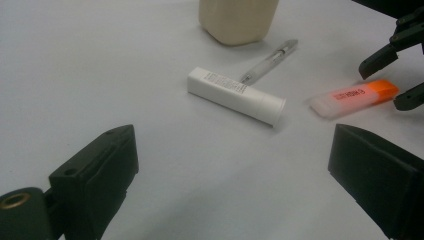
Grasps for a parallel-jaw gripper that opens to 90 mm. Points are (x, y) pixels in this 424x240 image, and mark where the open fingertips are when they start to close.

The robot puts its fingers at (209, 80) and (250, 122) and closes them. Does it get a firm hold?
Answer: No

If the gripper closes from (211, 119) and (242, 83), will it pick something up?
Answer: Yes

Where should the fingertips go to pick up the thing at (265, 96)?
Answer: [[216, 123], [252, 86]]

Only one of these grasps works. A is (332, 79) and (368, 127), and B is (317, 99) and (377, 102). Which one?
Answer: A

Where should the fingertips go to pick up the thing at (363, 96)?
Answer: [[339, 87], [370, 114]]

